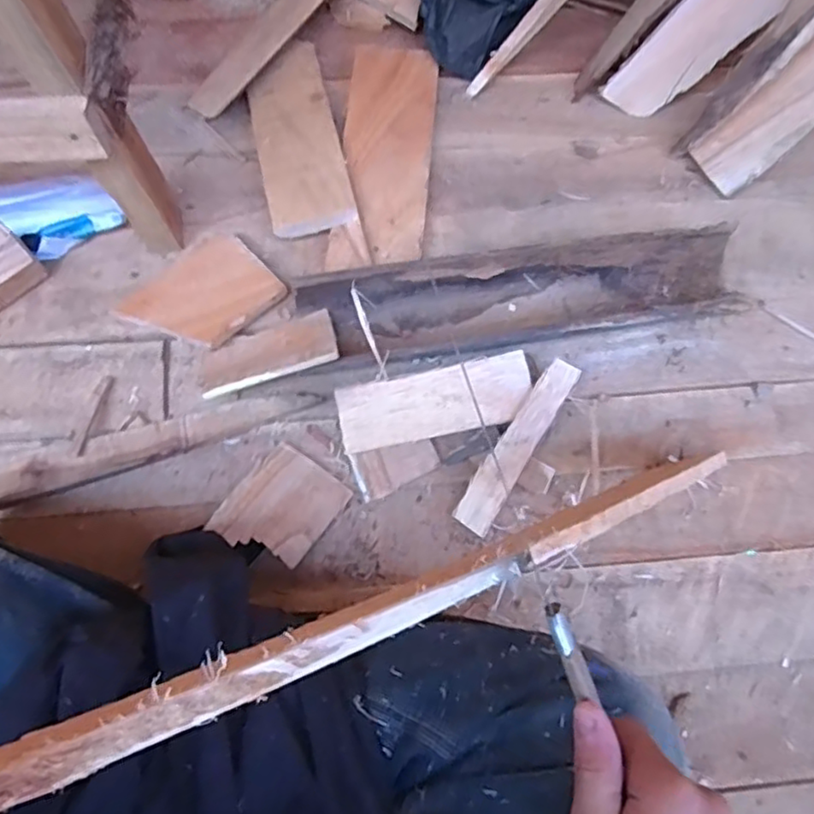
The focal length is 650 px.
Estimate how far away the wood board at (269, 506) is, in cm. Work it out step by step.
Edge pixels: (307, 456), (232, 546)
Actual size ~ 10.1 cm
Size in pixels = sqrt((307 - 232)**2 + (546 - 456)**2) = 117 px
Depth = focal length * actual size / size in pixels = 650 * 10.1 / 117 = 56.1 cm
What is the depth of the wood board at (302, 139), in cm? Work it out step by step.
Edge pixels: (286, 47), (331, 229)
Actual size ~ 19.7 cm
Size in pixels = sqrt((331 - 286)**2 + (229 - 47)**2) = 187 px
Depth = focal length * actual size / size in pixels = 650 * 19.7 / 187 = 68.5 cm
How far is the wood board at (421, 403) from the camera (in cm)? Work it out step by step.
Edge pixels: (339, 424), (531, 382)
Actual size ~ 17.8 cm
Size in pixels = sqrt((531 - 339)**2 + (424 - 382)**2) = 197 px
Depth = focal length * actual size / size in pixels = 650 * 17.8 / 197 = 58.7 cm
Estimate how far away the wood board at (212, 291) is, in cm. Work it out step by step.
Edge pixels: (136, 323), (241, 239)
Actual size ~ 13.0 cm
Size in pixels = sqrt((241 - 136)**2 + (323 - 239)**2) = 134 px
Depth = focal length * actual size / size in pixels = 650 * 13.0 / 134 = 63.1 cm
